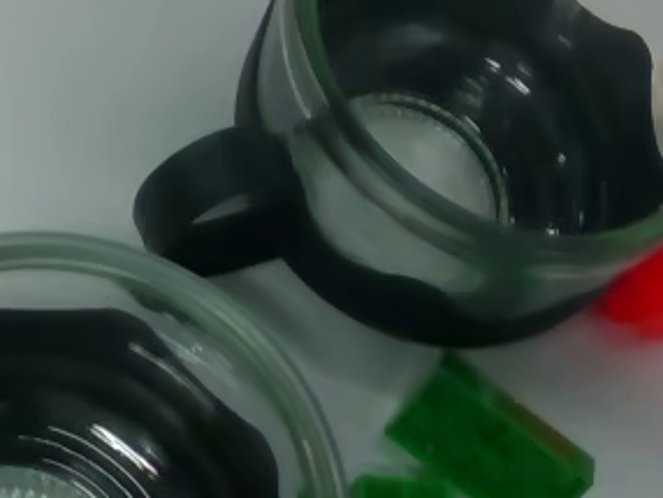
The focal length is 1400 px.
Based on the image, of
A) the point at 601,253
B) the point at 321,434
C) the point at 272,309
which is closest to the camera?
the point at 321,434

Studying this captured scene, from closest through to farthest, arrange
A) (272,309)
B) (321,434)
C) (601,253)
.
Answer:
1. (321,434)
2. (601,253)
3. (272,309)

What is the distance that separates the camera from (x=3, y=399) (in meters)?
0.206

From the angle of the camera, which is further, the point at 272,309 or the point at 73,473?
the point at 272,309

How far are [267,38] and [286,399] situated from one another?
6.5cm

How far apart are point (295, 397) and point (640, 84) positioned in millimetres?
96

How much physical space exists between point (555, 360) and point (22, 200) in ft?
0.328

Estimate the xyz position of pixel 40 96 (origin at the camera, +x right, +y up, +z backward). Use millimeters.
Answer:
(-51, 27, -247)

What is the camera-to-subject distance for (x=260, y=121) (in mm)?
226

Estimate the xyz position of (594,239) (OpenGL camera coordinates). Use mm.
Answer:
(39, 1, -213)

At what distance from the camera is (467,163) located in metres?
0.270

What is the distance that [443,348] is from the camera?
0.247m

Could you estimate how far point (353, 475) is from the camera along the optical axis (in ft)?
0.771

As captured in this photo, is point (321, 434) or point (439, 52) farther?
point (439, 52)

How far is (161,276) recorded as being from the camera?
18.9cm

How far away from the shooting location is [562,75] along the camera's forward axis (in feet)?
0.856

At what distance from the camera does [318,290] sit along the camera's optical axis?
23.8 cm

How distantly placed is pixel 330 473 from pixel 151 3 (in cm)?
11.4

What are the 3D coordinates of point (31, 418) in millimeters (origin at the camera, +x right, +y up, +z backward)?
(-46, -26, -209)

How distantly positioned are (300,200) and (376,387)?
4.1 cm

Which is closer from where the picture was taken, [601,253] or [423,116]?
[601,253]

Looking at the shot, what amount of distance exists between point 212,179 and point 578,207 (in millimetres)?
76

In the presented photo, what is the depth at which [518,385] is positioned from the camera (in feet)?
0.834
